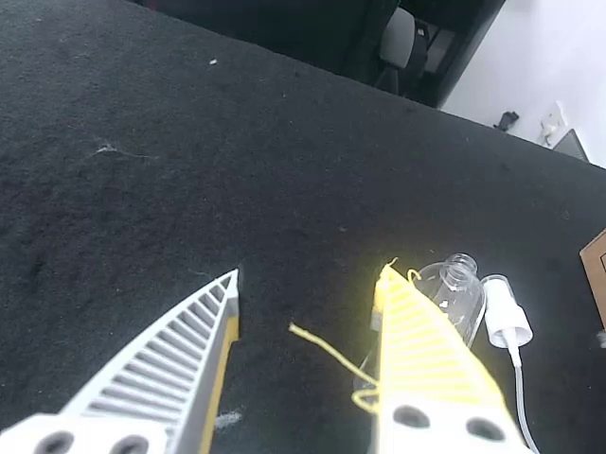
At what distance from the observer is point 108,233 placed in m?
0.26

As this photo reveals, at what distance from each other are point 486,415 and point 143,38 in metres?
0.46

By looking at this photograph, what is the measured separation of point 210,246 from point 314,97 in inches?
8.88

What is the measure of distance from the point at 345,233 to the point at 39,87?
0.27 meters

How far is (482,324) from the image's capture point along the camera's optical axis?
0.28 meters

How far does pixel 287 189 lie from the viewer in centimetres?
32.8

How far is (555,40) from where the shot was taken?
1.47 m

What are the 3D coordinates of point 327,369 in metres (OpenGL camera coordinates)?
(0.020, -0.080, -0.233)

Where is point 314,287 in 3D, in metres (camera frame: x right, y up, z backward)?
(0.015, -0.042, -0.270)

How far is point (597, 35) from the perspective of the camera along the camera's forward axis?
4.381 feet

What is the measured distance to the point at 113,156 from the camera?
0.31 metres

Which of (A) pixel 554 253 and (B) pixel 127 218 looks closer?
(B) pixel 127 218

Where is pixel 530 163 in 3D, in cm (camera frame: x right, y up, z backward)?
(24.3, 5.8, -43.9)

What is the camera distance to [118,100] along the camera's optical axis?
360mm

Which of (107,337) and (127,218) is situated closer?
(107,337)

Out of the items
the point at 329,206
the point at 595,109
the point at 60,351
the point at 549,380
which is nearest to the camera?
the point at 60,351

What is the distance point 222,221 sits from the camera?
290mm

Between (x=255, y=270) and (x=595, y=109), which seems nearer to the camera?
(x=255, y=270)

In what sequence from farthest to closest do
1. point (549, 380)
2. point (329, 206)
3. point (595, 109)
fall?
point (595, 109), point (329, 206), point (549, 380)

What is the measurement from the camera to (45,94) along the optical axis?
0.35 meters

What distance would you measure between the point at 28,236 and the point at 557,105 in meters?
1.68

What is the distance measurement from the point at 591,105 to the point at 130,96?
1492mm
